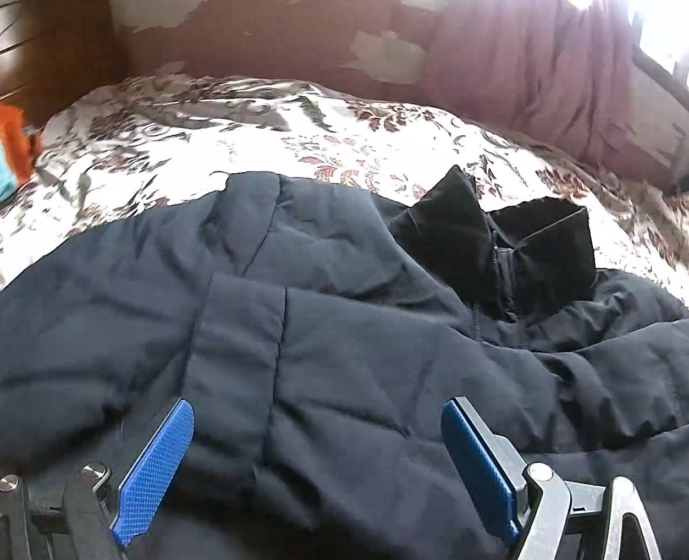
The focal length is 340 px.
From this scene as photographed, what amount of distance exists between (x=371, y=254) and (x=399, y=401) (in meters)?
0.117

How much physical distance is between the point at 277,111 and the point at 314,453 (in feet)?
2.339

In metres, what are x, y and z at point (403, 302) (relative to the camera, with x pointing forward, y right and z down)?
(0.237, 0.042, 0.016)

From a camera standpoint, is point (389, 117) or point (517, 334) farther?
point (389, 117)

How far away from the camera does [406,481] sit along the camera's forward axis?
133 millimetres

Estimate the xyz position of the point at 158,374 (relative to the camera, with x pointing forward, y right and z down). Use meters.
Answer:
(0.164, -0.104, 0.052)

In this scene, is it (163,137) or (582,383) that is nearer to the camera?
(582,383)

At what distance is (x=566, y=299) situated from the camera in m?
0.283

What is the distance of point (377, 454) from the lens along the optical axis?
0.142m

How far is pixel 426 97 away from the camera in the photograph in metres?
0.900

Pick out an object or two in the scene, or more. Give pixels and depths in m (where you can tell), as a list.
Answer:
- floral bedspread [213,125]: 0.665 m
- wooden headboard [9,59]
- dark navy puffer jacket [367,378]

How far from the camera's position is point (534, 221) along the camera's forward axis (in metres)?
0.311

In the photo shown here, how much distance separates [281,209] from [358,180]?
0.211 metres

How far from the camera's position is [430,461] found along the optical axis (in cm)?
14.2

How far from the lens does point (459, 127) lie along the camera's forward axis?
2.278 ft

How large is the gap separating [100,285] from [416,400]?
0.219 meters

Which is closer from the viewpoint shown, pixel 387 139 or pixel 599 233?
pixel 599 233

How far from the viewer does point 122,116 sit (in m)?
0.740
